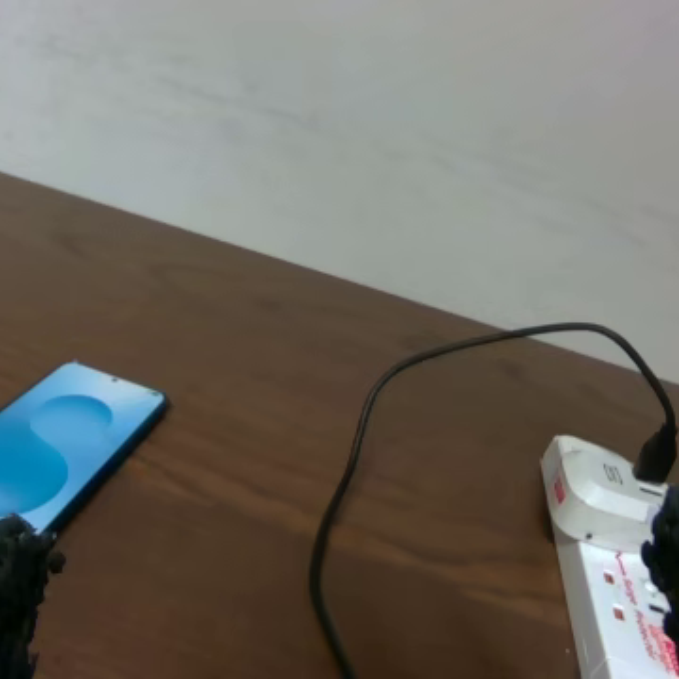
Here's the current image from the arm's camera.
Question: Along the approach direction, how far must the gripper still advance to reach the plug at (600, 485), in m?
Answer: About 0.196 meters

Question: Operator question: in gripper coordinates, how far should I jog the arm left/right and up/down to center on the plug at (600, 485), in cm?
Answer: 14.7 centimeters right and 13.9 centimeters down

